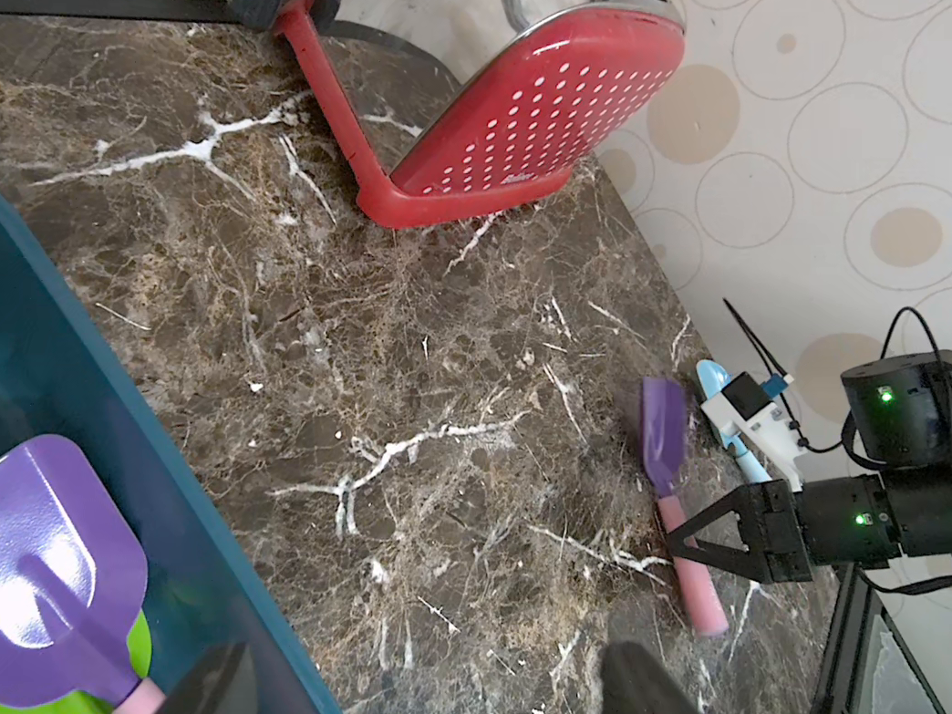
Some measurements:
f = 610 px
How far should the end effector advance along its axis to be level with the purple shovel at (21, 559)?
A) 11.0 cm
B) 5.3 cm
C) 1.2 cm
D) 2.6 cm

A) 11.0 cm

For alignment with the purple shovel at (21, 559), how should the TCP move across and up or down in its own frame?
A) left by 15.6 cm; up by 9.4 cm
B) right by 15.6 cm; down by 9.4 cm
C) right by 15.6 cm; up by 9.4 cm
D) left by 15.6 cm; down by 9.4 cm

D) left by 15.6 cm; down by 9.4 cm

